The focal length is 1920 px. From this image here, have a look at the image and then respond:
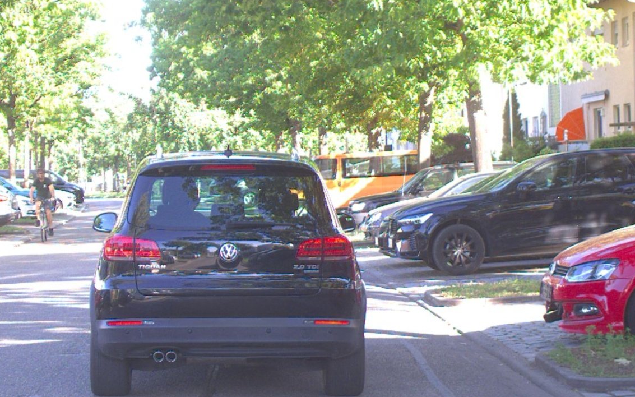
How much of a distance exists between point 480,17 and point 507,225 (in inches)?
430

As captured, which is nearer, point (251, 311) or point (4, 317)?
point (251, 311)

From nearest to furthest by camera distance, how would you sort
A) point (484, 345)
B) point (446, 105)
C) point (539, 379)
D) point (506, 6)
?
point (539, 379) < point (484, 345) < point (506, 6) < point (446, 105)

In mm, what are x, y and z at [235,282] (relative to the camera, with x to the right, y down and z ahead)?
(-500, 510, 11774)

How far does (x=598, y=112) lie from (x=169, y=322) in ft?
188

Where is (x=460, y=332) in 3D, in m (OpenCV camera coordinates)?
(1.44, 1.34, 19.37)

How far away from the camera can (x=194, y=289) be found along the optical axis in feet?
38.7

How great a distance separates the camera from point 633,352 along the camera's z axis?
14.4 m

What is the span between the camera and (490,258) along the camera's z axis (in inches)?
1081

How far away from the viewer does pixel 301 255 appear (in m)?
11.8

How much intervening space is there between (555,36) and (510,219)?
12687 mm

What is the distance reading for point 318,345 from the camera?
1186 centimetres

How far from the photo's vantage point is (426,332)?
19006 millimetres

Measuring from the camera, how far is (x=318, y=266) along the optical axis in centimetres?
1189

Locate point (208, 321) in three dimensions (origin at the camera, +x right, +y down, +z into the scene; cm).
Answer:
(-67, 75, 1180)

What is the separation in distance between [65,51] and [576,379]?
52.9 meters

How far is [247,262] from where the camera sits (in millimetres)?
11815

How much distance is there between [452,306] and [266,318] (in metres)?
10.5

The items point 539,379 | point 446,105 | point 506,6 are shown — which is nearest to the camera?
point 539,379

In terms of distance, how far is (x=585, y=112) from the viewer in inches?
2667

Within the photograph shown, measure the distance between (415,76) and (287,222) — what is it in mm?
37791

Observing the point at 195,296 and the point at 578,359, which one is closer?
the point at 195,296

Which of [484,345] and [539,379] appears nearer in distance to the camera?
[539,379]
